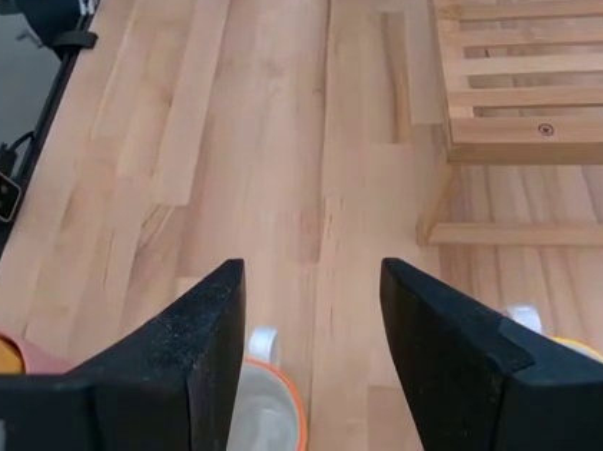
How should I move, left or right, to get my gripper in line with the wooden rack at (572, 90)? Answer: Right
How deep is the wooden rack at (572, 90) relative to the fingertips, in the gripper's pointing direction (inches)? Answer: About 8.2 inches
